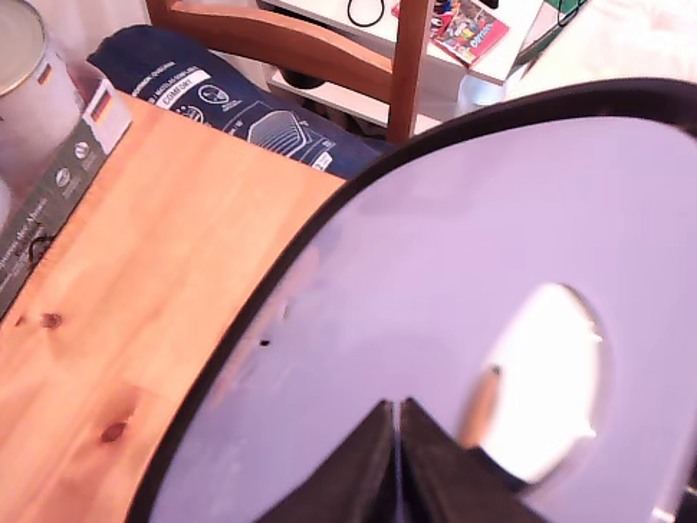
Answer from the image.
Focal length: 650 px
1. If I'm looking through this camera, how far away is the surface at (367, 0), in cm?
110.3 cm.
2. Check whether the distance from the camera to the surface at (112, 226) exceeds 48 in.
No.
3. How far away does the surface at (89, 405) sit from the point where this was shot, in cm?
46.6 cm.
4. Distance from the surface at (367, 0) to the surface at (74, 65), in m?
0.709 m.
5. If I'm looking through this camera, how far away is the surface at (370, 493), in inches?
3.7 in.
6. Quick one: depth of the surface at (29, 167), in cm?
48.3 cm.
